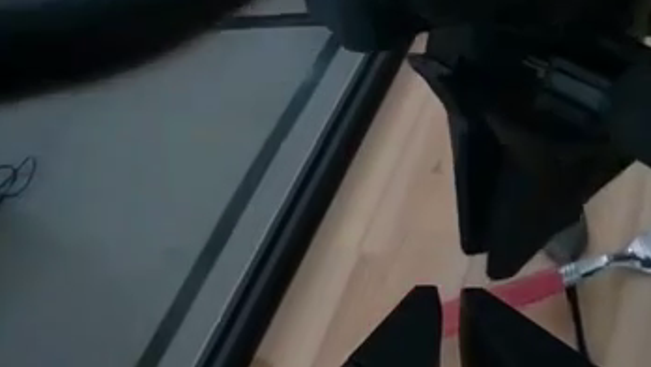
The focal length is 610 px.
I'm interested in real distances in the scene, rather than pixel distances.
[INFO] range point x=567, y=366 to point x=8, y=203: 2.64 m
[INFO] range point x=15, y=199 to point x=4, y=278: 0.39 m
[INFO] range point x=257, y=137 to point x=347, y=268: 1.59 m
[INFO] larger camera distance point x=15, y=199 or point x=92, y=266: point x=15, y=199
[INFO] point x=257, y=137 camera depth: 1.92 m
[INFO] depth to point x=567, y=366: 0.07 m
